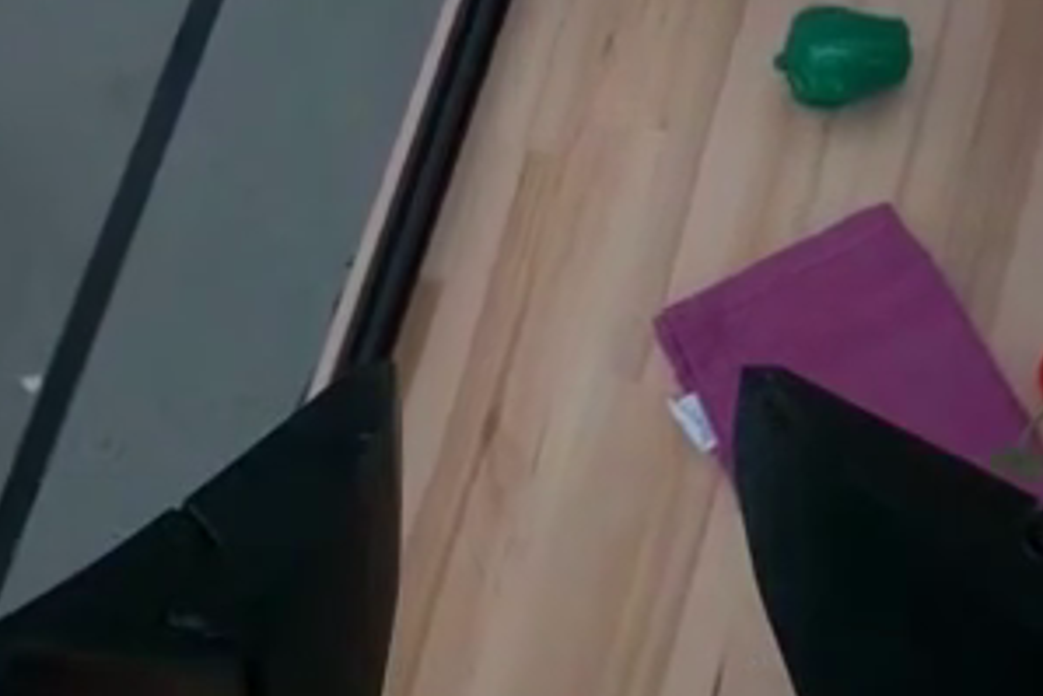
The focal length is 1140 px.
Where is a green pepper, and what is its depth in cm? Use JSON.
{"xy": [845, 61], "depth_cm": 49.7}
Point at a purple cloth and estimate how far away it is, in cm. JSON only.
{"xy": [845, 309], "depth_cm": 49.1}
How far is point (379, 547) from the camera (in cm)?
9.0
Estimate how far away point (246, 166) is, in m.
1.76
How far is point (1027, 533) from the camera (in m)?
0.07
